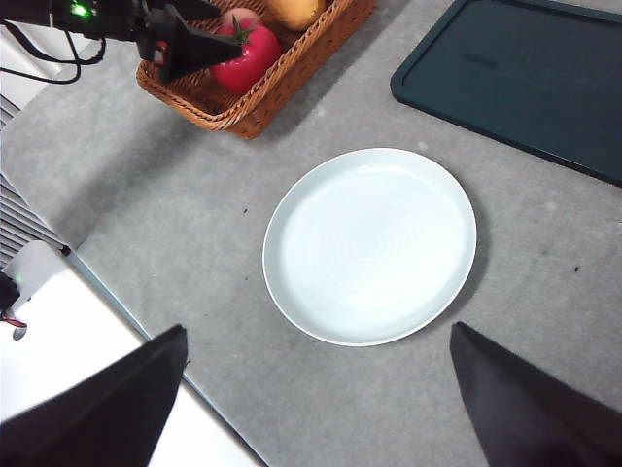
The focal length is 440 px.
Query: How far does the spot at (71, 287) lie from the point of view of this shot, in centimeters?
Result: 48.6
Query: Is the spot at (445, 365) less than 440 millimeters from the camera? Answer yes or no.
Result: Yes.
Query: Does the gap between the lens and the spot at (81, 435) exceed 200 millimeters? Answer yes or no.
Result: No.
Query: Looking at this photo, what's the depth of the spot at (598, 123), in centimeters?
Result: 36.2
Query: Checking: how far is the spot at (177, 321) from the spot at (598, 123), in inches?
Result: 16.1
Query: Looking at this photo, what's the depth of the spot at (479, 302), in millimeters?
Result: 335
